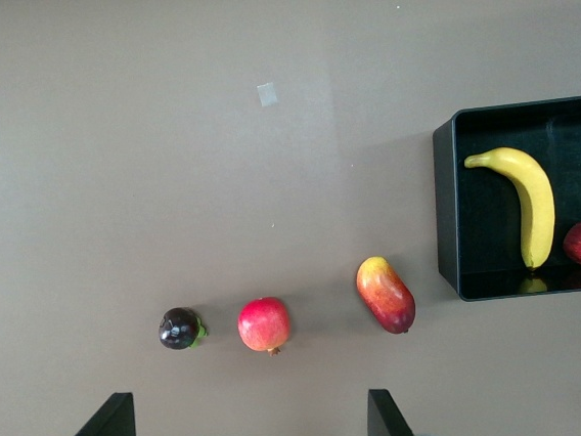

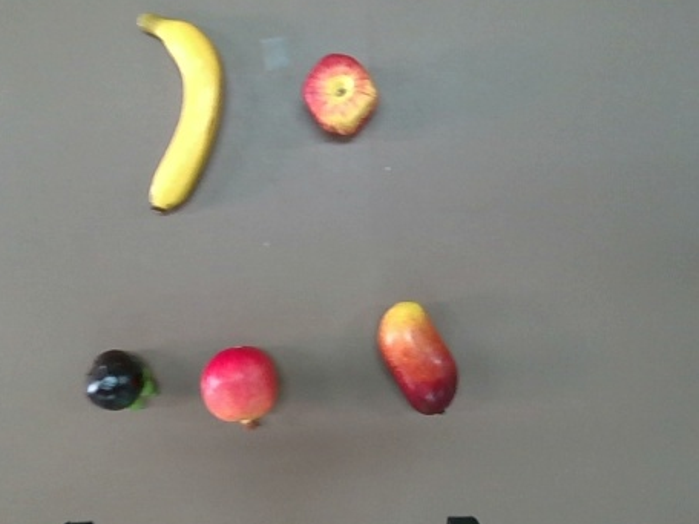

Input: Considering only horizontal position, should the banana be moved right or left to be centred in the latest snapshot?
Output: Right
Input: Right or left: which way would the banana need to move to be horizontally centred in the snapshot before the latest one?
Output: Left
